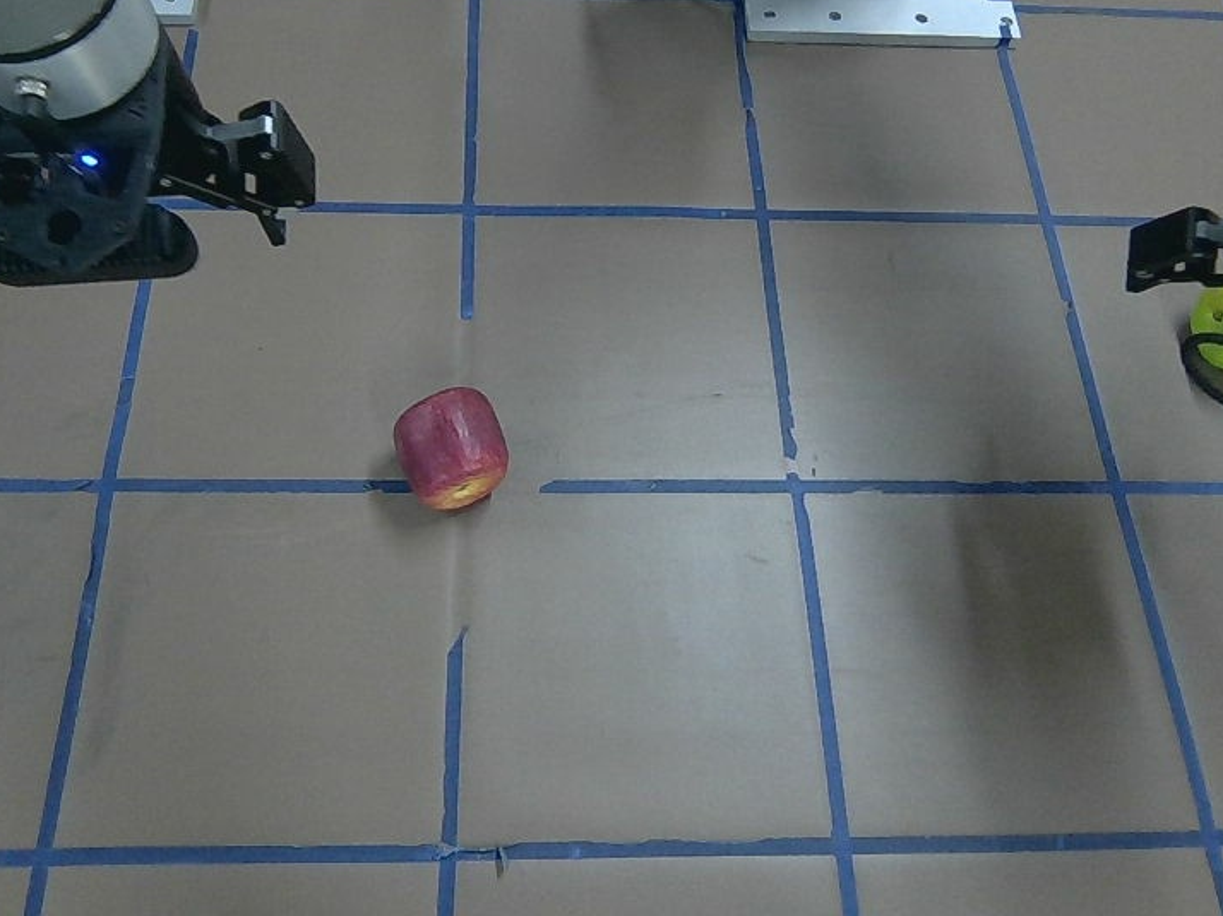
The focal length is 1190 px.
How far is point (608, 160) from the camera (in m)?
1.001
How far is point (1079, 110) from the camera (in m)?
1.049
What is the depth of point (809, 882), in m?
0.736
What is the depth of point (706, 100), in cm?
104.2
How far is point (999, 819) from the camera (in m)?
0.758
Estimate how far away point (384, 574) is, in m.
0.818
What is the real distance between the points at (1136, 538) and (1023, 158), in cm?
34.2
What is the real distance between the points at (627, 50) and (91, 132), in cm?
65.1
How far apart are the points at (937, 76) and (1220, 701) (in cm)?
55.3
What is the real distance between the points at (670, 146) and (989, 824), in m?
0.558
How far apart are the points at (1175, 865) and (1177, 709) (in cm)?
9.9
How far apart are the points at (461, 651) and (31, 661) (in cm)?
27.9
